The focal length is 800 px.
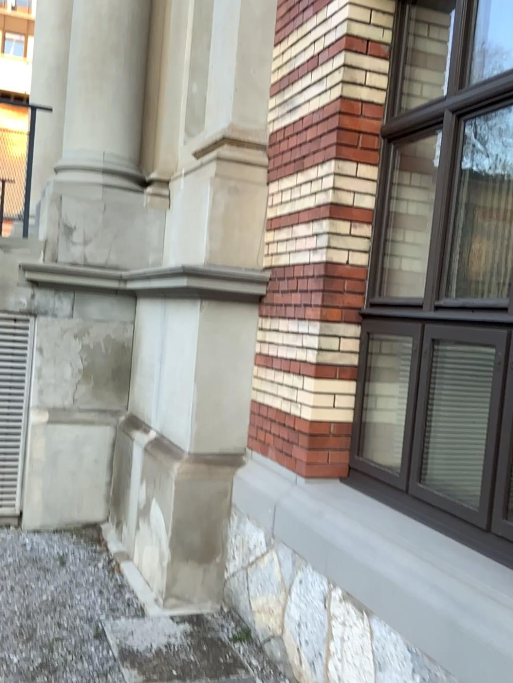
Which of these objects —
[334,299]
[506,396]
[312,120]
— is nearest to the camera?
[506,396]

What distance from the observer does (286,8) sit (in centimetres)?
453

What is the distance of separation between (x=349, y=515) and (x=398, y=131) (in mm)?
1804

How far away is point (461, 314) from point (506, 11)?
8.06ft

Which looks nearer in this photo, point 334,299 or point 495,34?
point 334,299

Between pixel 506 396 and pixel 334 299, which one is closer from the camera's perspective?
pixel 506 396

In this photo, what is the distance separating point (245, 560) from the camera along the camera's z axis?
4155mm

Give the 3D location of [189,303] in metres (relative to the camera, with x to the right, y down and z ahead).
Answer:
(-0.39, -0.23, 4.68)

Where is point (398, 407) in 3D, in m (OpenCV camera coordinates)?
(0.72, 0.33, 4.01)

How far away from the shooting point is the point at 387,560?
285cm

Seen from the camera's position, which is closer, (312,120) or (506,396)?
(506,396)

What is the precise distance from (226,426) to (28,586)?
1.44 meters

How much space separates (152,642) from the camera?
12.7 feet

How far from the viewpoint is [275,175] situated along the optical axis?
442 cm

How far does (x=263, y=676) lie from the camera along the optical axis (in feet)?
11.6

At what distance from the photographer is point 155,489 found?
469 cm

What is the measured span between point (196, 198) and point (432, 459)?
216cm

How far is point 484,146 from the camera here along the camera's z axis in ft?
14.2

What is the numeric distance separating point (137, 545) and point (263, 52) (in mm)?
2993

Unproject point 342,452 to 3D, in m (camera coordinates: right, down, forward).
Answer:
(0.42, 0.55, 3.90)

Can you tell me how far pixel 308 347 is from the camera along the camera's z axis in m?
3.99

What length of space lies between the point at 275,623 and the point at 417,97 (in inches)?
103

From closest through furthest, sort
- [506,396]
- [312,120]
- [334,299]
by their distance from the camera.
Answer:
[506,396]
[334,299]
[312,120]
